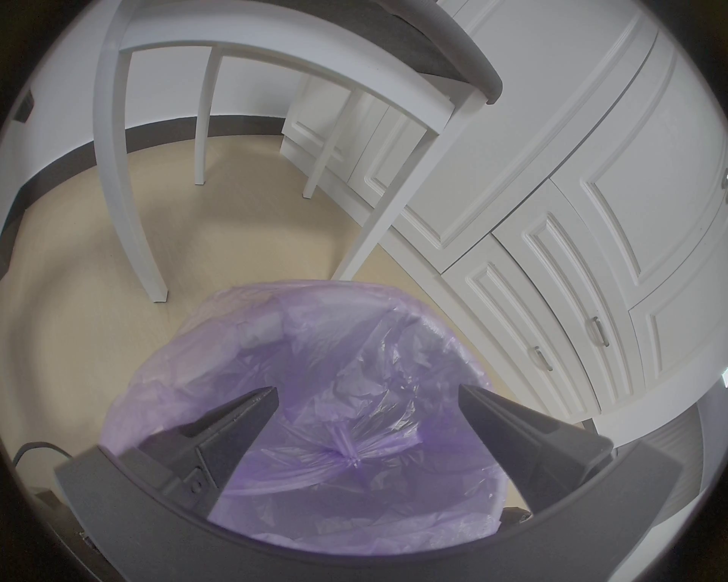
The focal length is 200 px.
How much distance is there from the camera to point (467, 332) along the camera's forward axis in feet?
1.880

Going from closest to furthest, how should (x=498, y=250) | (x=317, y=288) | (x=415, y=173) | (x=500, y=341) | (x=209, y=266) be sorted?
(x=317, y=288) < (x=415, y=173) < (x=209, y=266) < (x=498, y=250) < (x=500, y=341)

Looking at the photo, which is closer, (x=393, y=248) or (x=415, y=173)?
(x=415, y=173)

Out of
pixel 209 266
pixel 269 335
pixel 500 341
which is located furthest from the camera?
pixel 500 341

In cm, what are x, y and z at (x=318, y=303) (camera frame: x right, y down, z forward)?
(-2.8, 0.7, 11.7)

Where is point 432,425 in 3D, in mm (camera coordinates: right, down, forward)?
(72, 140, 175)

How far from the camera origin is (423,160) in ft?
0.652

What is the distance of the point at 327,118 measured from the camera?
489mm

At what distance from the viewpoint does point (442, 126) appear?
16.5cm

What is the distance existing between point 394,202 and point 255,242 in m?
0.326

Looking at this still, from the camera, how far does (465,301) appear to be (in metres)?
0.527

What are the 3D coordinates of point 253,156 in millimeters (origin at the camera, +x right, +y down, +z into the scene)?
(-414, -506, 584)

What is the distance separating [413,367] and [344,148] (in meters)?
0.623

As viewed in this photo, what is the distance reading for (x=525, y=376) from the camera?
19.42 inches

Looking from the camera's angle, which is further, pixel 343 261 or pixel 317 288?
pixel 343 261

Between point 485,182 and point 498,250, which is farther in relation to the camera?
point 498,250

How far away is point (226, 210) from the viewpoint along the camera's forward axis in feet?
1.329

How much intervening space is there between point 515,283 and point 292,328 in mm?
530

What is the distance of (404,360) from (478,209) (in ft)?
1.372

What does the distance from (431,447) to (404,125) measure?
0.626 m

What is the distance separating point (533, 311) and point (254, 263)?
0.684 metres

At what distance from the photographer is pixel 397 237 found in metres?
0.576

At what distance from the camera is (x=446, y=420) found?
0.167m
